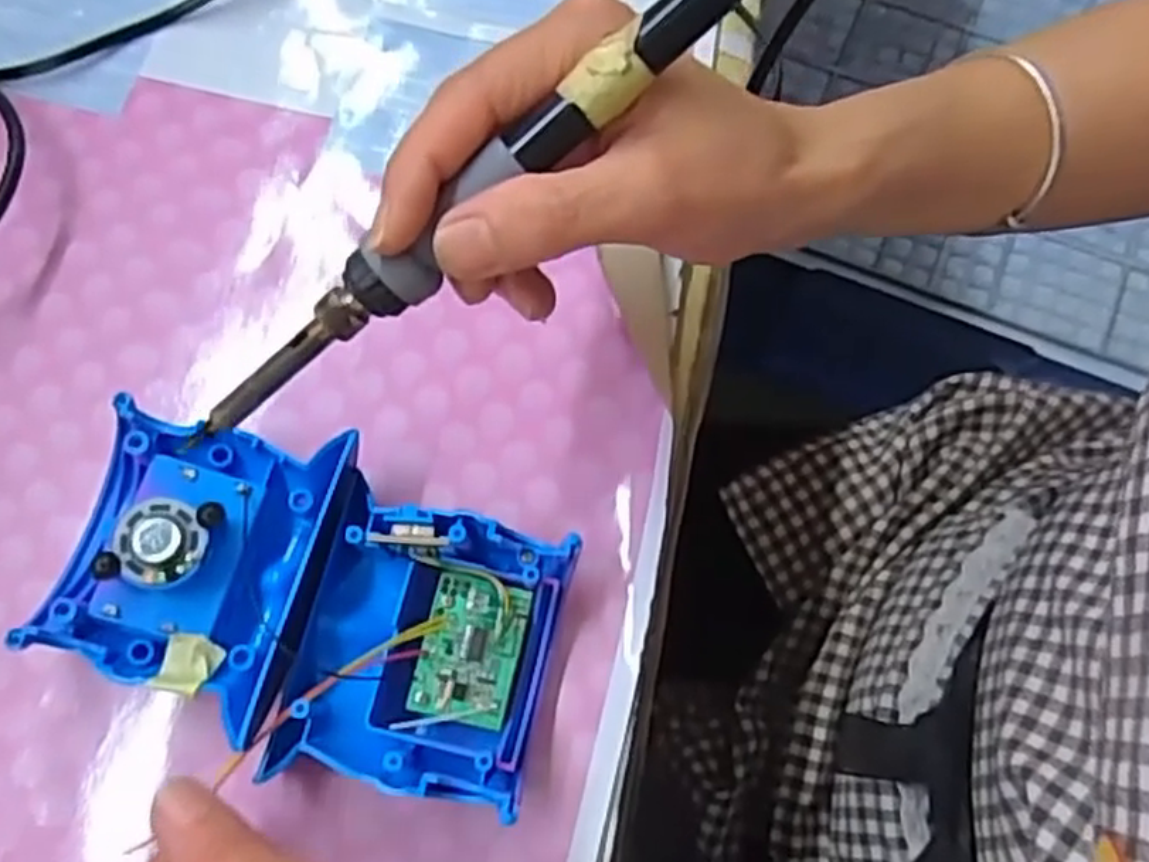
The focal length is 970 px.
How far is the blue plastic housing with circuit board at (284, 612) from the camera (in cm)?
29.8
